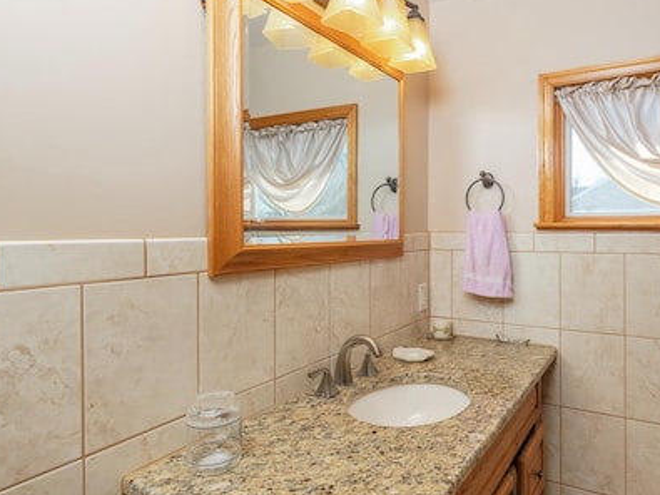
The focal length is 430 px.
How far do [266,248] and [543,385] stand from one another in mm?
1286

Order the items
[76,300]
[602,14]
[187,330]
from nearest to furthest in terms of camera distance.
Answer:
1. [76,300]
2. [187,330]
3. [602,14]

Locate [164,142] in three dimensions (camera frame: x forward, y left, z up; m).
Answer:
(0.93, 0.33, 0.21)

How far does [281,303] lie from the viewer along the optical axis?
119cm

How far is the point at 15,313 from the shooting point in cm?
74

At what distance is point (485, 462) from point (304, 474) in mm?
453

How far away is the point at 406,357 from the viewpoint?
1.54 metres

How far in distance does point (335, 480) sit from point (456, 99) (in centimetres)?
159

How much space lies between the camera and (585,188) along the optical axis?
1.63 meters

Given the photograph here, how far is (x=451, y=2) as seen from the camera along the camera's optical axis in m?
1.84

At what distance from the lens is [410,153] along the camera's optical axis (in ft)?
5.88

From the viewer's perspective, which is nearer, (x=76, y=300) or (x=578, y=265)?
(x=76, y=300)

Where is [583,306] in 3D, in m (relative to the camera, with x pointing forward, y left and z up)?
(1.57, -0.98, -0.23)

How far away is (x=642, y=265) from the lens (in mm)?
1446

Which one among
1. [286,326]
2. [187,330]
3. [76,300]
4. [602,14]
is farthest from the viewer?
[602,14]

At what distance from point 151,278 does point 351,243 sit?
0.67 meters

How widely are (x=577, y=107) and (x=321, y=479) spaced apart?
1570 millimetres

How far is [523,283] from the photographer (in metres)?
1.70

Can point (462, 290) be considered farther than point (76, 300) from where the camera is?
Yes

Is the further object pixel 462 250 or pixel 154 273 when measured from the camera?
pixel 462 250

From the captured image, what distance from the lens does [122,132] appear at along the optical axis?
869 mm

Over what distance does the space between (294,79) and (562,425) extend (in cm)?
161

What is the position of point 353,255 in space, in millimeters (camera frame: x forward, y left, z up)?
(1419, -86, -23)
